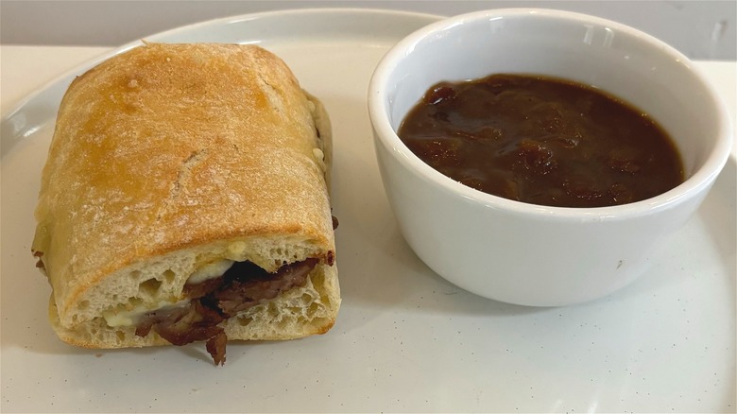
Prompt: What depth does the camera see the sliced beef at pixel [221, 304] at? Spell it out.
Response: eleven inches

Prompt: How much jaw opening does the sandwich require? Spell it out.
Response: three inches

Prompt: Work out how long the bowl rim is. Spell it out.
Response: four inches

